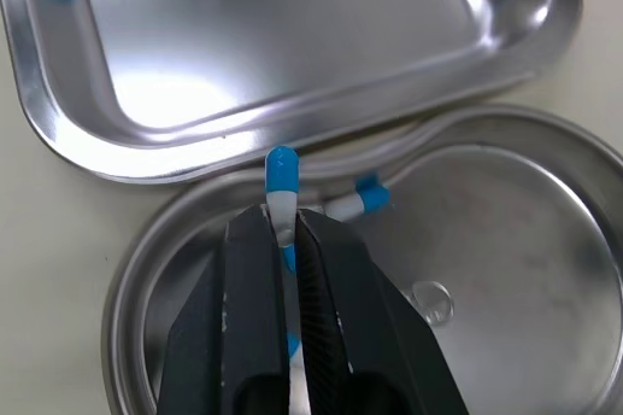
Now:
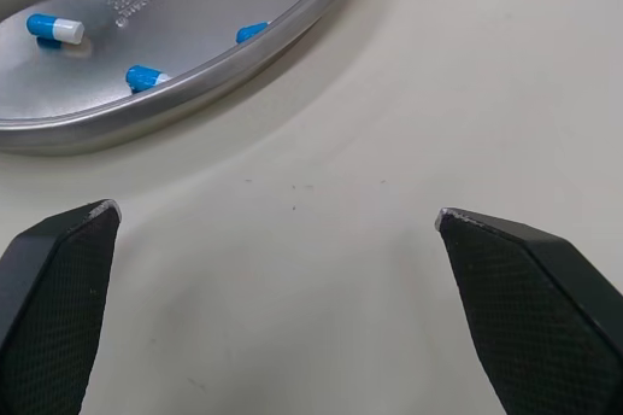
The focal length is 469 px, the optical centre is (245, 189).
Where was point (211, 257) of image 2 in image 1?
out of view
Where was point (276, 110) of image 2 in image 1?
out of view
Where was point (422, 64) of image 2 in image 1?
out of view
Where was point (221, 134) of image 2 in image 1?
out of view
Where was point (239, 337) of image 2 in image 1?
out of view
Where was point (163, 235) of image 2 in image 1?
out of view
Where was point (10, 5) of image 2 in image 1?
hidden
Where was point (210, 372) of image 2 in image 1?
out of view
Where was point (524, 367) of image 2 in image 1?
on the gripper
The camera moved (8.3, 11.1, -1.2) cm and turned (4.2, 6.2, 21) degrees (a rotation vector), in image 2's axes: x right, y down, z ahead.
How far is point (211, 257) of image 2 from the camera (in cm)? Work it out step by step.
Match in image 1: out of view, so can't triangulate
Depth by eye ≈ 12.5 cm
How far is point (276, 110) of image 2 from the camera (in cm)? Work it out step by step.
Match in image 1: out of view, so can't triangulate
Depth by eye ≈ 14.7 cm
